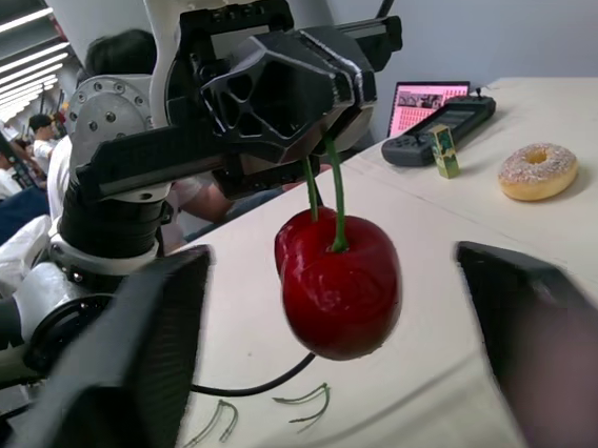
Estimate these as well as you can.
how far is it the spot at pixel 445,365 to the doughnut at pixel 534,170 About 25 centimetres
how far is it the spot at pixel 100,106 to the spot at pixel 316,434 About 26 centimetres
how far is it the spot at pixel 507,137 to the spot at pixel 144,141 About 60 centimetres
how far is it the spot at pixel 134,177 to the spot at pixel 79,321 About 17 centimetres
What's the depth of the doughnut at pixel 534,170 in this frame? About 44 centimetres
